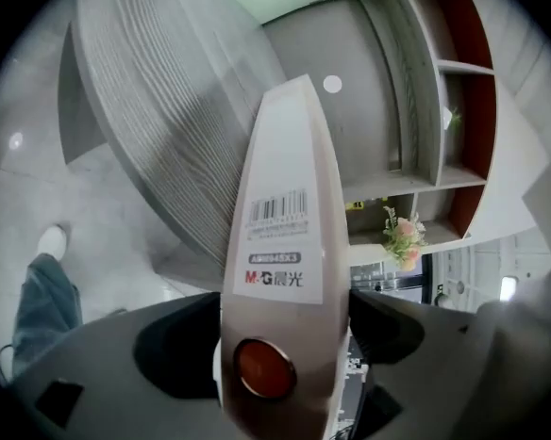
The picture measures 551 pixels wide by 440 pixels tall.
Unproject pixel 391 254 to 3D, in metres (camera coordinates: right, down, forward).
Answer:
(0.341, 0.102, 0.340)

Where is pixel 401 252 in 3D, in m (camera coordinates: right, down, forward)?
(0.345, 0.087, 0.303)

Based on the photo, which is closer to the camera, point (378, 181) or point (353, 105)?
point (353, 105)

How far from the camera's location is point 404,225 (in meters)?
0.31

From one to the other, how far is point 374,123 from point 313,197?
16.71 inches

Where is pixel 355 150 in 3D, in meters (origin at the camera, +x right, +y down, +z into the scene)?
(0.246, -0.221, 0.382)

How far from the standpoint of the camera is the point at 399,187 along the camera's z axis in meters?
0.30

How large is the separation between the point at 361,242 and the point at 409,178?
286 mm

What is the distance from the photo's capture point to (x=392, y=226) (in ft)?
1.18

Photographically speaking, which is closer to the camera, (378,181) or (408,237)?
(408,237)

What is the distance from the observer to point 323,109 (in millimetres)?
338

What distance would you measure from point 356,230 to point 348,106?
0.47 meters

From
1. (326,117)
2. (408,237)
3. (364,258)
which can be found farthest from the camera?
(364,258)

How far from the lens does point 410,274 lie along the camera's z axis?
2156 mm

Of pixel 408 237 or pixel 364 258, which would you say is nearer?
pixel 408 237

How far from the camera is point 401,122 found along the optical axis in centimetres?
26.9

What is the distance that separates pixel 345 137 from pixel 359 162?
0.312 ft

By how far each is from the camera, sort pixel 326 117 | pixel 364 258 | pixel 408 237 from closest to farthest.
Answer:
pixel 408 237, pixel 326 117, pixel 364 258

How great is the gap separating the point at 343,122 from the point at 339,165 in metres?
0.14

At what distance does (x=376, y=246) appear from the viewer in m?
0.40

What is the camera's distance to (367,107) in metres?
0.29

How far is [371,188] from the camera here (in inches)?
13.84

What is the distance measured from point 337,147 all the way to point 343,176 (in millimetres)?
103
